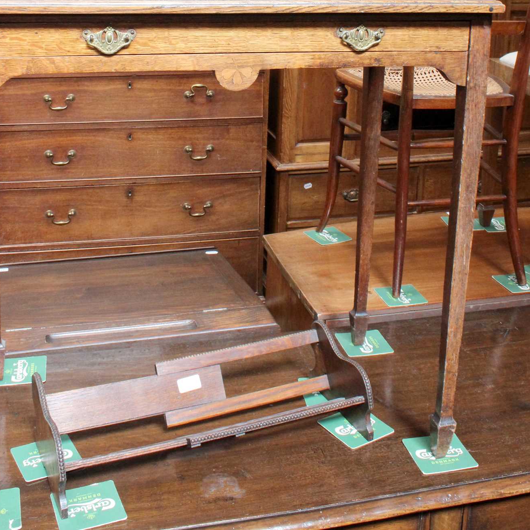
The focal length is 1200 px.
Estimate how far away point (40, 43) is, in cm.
142.0
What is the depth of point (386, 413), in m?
1.774
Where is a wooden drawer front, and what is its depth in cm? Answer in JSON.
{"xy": [212, 37], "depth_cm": 146.5}
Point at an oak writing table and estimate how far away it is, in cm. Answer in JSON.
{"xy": [218, 45], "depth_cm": 146.9}
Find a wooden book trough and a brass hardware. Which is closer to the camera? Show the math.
Wooden book trough: pixel (197, 401), depth ≈ 173.5 cm
Brass hardware: pixel (108, 39), depth ≈ 143.0 cm
Comparison: 143.0 < 173.5
Closer: brass hardware
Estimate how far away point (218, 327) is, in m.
2.054
